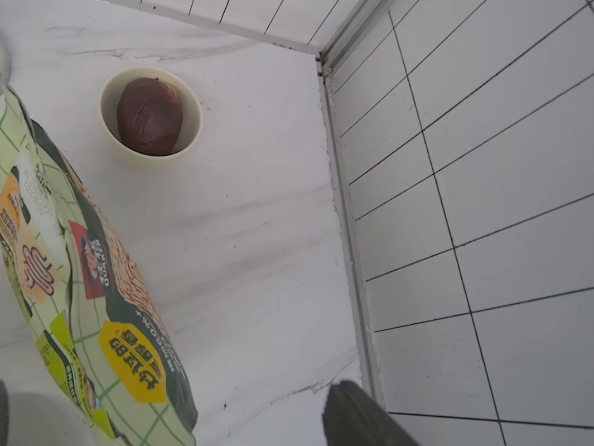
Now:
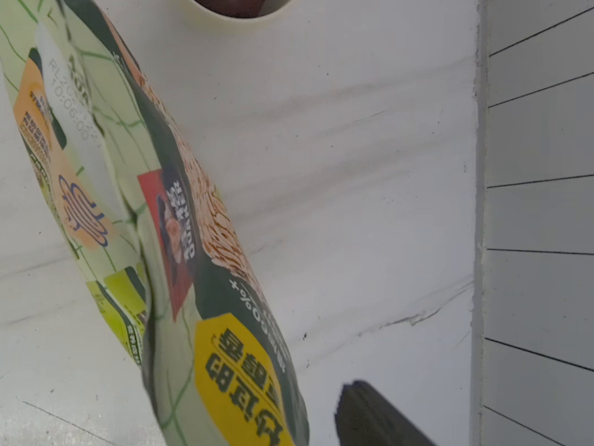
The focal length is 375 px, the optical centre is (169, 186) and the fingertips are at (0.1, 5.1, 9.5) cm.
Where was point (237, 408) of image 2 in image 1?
[128, 365]
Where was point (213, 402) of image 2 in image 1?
[112, 358]
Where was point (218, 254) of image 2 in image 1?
[130, 297]
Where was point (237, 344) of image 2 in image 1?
[134, 338]
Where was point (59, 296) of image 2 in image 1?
[12, 374]
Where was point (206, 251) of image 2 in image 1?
[120, 292]
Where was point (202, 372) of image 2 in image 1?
[106, 344]
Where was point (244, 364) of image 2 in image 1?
[136, 348]
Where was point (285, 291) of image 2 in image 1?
[205, 365]
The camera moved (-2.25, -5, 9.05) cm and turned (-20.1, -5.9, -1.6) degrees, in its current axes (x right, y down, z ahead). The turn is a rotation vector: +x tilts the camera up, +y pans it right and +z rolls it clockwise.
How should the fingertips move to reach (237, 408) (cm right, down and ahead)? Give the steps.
In image 1: (128, 365)
Lens distortion: small
Without the rotation = (128, 365) rotated by (20.1, 5.9, 1.6) degrees = (166, 220)
Disparity in y = 220 - 408 = -188 px
Pixels from centre = 220 - 186 = 34 px
Depth = (focal length * move down - pixels from centre * move ahead) / disparity = (375 * (-5) - 34 * 9.05) / (-188) = (-1875 - 307.7) / (-188) = -2182.7 / (-188) = 11.6 cm
Right of the camera ≈ 2.1 cm
Down from the camera ≈ 6.4 cm
From the fingertips = (right, down, depth) - fingertips = (2.1, 6.4, 11.6) - (0.1, 5.1, 9.5) = (2.0, 1.3, 2.1) cm
Between the fingers? no
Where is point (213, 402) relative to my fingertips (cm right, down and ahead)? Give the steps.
In image 1: (112, 358)
Lens distortion: small
Without the rotation = (112, 358) rotated by (20.1, 5.9, 1.6) degrees = (152, 214)
Disparity in y = 214 - 402 = -188 px
Pixels from centre = 214 - 186 = 28 px
Depth = (focal length * move down - pixels from centre * move ahead) / disparity = (375 * (-5) - 28 * 9.05) / (-188) = (-1875 - 253.4) / (-188) = -2128.4 / (-188) = 11.3 cm
Right of the camera ≈ 1.3 cm
Down from the camera ≈ 6.0 cm
From the fingertips = (right, down, depth) - fingertips = (1.3, 6.0, 11.3) - (0.1, 5.1, 9.5) = (1.2, 0.9, 1.8) cm
Between the fingers? maybe
